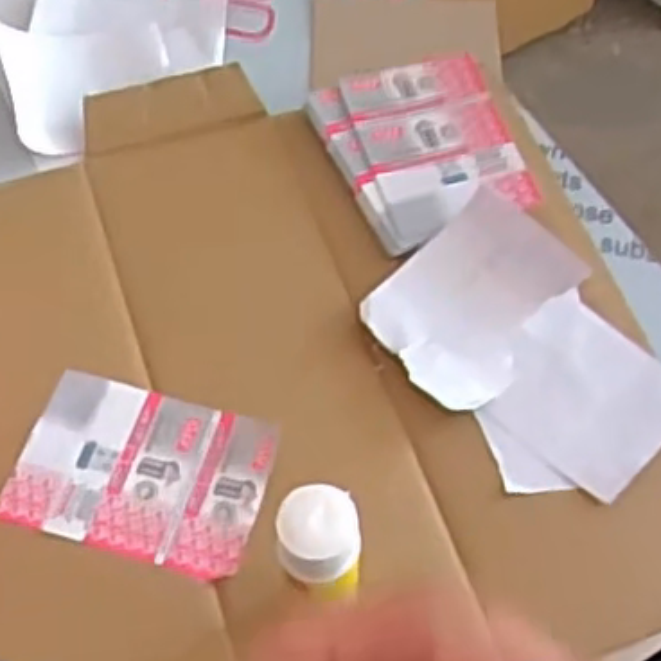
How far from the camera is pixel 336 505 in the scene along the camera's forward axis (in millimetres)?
382

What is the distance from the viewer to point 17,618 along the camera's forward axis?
47.0 centimetres

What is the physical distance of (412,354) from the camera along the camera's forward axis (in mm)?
524

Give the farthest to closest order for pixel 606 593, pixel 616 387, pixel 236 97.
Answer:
pixel 236 97 > pixel 616 387 > pixel 606 593

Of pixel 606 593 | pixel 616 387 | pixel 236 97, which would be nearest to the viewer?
pixel 606 593

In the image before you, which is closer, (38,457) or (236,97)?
(38,457)

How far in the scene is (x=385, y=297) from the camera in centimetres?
53.9

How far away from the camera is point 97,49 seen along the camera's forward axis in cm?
63.0

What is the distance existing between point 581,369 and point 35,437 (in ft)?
0.836

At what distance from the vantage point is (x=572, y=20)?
50.31 inches

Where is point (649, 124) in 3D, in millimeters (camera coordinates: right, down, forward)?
(365, -235, 1261)

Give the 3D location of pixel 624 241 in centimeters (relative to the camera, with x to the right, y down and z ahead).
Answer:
(15.4, -4.7, 57.7)

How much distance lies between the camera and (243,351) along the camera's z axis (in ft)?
1.776

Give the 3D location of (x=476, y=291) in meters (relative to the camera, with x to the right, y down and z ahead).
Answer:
(0.072, -0.019, 0.546)

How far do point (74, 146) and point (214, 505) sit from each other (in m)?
0.220

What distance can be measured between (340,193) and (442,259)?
0.074 metres

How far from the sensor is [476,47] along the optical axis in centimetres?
64.7

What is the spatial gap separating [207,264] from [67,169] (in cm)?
9.7

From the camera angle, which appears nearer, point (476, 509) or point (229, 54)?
point (476, 509)

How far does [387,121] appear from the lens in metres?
0.601

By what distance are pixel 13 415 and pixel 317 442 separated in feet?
0.451

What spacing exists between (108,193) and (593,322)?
25.7cm

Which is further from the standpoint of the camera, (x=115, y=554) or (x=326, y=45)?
(x=326, y=45)
